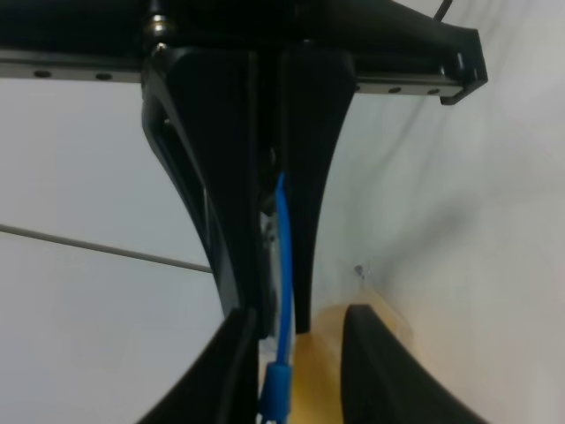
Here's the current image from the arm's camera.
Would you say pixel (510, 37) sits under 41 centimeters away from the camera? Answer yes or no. yes
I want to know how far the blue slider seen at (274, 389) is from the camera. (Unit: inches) 4.7 inches
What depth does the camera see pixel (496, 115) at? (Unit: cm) 29.7 centimeters
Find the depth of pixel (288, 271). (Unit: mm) 139 millimeters
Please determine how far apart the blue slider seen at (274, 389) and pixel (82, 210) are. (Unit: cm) 46.3 centimeters
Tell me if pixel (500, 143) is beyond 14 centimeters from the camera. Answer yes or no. yes
